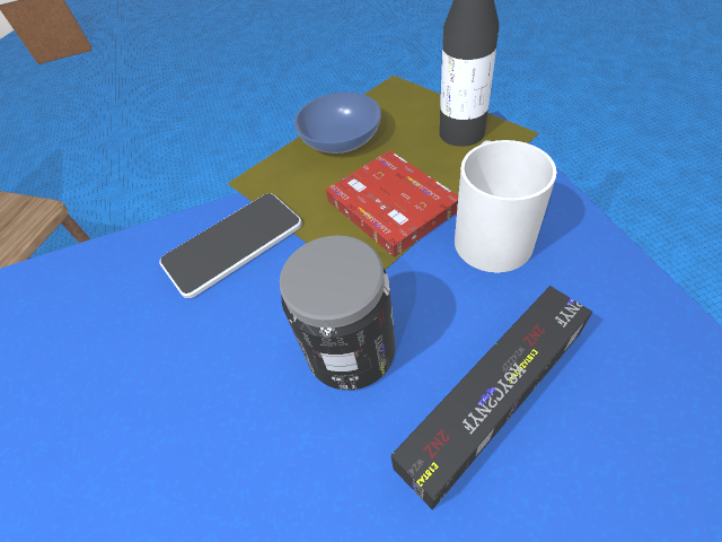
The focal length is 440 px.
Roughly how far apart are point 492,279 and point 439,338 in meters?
0.087

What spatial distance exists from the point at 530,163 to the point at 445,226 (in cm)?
11.4

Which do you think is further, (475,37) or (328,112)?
(328,112)

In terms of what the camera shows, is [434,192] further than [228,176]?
No

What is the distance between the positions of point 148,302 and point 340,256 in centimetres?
26.4

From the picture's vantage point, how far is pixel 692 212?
144.8cm

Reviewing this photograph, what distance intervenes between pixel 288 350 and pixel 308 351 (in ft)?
0.269

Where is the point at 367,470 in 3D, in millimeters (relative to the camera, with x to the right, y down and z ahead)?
(5, 157, 348)

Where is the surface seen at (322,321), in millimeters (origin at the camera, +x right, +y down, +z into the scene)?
(-26, 34, 299)

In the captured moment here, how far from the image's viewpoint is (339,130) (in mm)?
620

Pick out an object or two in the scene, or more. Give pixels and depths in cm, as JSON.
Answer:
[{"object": "box", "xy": [487, 396], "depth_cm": 33.1}, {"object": "mug", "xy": [499, 220], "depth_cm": 39.2}, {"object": "phone", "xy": [229, 244], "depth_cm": 50.1}]

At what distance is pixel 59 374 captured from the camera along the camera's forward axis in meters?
0.432

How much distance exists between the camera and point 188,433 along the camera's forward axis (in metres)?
0.382

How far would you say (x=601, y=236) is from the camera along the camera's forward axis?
0.463 metres

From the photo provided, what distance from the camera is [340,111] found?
630 mm

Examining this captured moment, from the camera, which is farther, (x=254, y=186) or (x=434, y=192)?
(x=254, y=186)

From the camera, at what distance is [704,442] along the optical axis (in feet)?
1.096

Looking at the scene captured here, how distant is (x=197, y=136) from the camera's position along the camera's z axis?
2.031m
